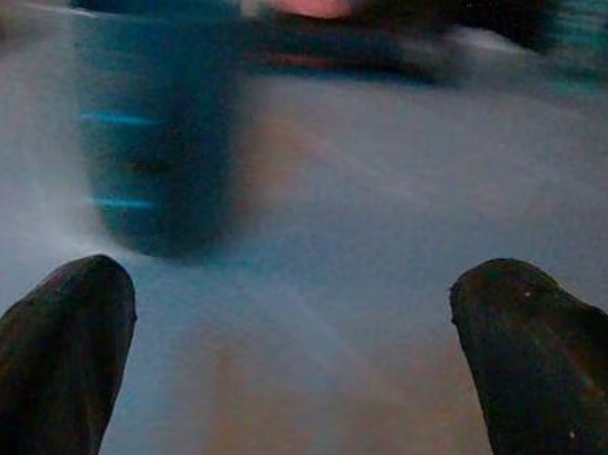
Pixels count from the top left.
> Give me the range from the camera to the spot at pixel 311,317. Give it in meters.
0.195 meters
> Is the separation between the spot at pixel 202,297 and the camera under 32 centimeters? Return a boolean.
true
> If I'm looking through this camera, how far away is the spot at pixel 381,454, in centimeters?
14.4 centimeters
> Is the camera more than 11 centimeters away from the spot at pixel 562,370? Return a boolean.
false
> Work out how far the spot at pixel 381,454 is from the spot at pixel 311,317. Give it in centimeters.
5.9 centimeters
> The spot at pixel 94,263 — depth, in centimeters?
9.2 centimeters
